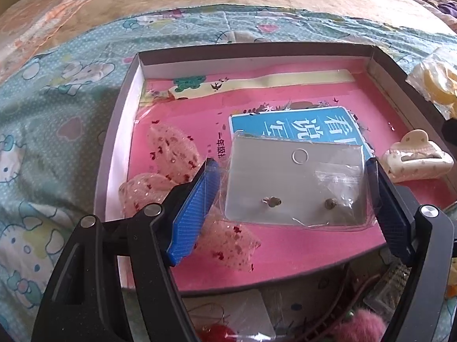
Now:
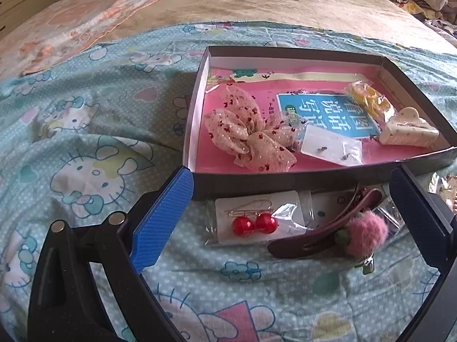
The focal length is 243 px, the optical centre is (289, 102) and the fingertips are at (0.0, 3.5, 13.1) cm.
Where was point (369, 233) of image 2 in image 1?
out of view
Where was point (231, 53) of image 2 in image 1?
[171, 58]
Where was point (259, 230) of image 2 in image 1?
out of view
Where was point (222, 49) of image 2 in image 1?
[159, 54]
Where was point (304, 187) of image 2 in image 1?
[269, 285]
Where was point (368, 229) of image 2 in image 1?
out of view
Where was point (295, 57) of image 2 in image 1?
[257, 55]
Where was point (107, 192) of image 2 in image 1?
[40, 279]
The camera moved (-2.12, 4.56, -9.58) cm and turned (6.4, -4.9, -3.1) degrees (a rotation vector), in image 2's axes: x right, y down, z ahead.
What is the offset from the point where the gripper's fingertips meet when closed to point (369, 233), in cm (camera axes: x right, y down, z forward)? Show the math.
Match in image 1: out of view, so can't triangulate
Depth by eye ~ 15.3 cm
Right of the camera ~ 5.9 cm
Down from the camera ~ 9.7 cm
Offset = (right, down, depth) - fingertips = (5.9, 9.7, 15.3) - (0.0, 3.5, 13.1) = (5.9, 6.2, 2.2) cm
Between the fingers? no
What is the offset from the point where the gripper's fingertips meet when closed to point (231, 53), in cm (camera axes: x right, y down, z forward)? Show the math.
Match in image 1: (171, 58)
Lens distortion: too large to triangulate
Depth by eye ~ 34.8 cm
Right of the camera ~ -8.6 cm
Down from the camera ~ -7.3 cm
Offset = (right, down, depth) - fingertips = (-8.6, -7.3, 34.8) - (0.0, 3.5, 13.1) = (-8.6, -10.8, 21.7) cm
Between the fingers? no
